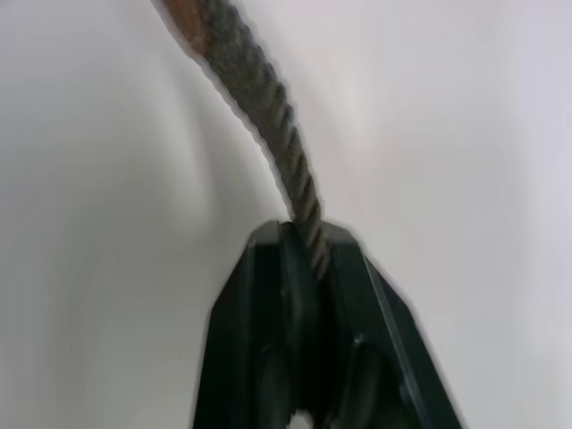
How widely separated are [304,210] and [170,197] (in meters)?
0.048

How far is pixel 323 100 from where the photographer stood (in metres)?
0.109

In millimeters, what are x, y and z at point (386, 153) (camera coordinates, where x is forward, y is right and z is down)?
(113, 33, -19)

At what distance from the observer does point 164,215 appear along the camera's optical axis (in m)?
0.103

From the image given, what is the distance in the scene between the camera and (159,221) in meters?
0.102

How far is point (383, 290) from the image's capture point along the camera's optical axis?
0.064 meters

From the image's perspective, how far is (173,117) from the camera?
102 millimetres

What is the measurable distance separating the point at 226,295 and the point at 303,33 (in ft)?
0.276

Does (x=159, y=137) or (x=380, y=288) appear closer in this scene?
(x=380, y=288)

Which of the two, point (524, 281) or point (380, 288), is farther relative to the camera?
point (524, 281)

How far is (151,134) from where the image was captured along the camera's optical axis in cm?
10.2

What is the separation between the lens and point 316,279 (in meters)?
0.067

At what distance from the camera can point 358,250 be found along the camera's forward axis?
0.069 metres

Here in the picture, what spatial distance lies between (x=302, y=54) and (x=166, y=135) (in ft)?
0.157

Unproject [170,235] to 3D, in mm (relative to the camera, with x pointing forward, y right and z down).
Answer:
(102, -33, 7)

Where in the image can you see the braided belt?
[269,116]
